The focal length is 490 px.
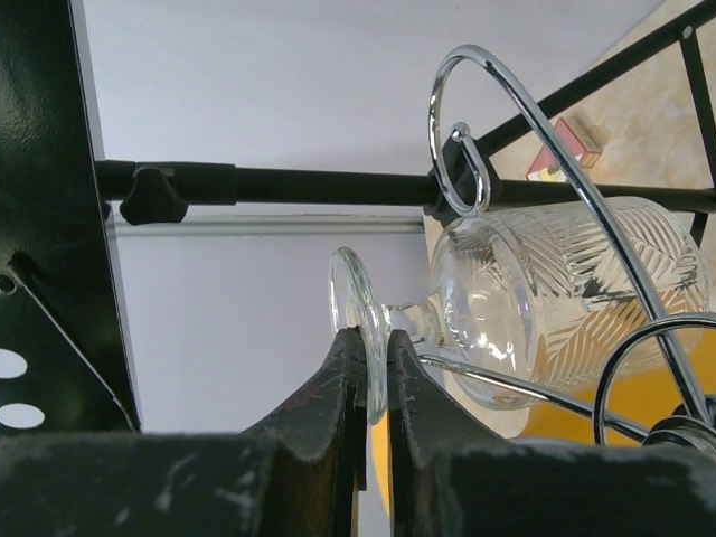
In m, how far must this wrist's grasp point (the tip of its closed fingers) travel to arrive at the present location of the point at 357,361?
0.04

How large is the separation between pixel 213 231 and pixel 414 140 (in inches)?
16.56

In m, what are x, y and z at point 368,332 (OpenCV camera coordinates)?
(0.003, 0.018, 0.134)

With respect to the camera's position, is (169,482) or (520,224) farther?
(520,224)

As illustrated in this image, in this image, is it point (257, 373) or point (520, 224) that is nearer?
point (520, 224)

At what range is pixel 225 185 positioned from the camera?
0.25 metres

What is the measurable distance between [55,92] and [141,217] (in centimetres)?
5.9

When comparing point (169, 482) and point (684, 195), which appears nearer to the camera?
point (169, 482)

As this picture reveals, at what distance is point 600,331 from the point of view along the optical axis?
13.7 cm

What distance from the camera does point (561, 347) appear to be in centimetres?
13.4

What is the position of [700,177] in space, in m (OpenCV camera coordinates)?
(0.299, -0.080, 0.399)

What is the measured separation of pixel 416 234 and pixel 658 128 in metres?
0.59

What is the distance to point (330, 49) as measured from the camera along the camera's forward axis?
19.16 inches

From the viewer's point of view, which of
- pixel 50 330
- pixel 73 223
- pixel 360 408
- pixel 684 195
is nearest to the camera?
pixel 360 408

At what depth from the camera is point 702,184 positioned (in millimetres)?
398

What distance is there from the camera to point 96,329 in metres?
0.24

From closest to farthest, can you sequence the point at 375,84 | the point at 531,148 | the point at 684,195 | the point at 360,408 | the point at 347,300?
1. the point at 360,408
2. the point at 347,300
3. the point at 684,195
4. the point at 375,84
5. the point at 531,148

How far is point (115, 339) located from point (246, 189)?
0.10 m

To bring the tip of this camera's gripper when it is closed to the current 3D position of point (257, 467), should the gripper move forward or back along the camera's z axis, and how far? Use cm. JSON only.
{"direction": "back", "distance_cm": 11.6}

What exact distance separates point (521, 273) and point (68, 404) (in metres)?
0.26

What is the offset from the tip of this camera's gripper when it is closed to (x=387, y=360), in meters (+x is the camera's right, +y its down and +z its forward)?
(0.001, 0.000, -0.035)

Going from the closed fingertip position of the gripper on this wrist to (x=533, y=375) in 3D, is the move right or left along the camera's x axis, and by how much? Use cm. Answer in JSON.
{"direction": "right", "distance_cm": 4.4}

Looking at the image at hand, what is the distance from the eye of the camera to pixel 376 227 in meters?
0.97

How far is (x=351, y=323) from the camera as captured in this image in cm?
14.0

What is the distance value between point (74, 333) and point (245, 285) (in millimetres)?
662

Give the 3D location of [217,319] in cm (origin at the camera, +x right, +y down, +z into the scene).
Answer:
(-24.4, 8.9, 86.5)

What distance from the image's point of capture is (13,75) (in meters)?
0.17
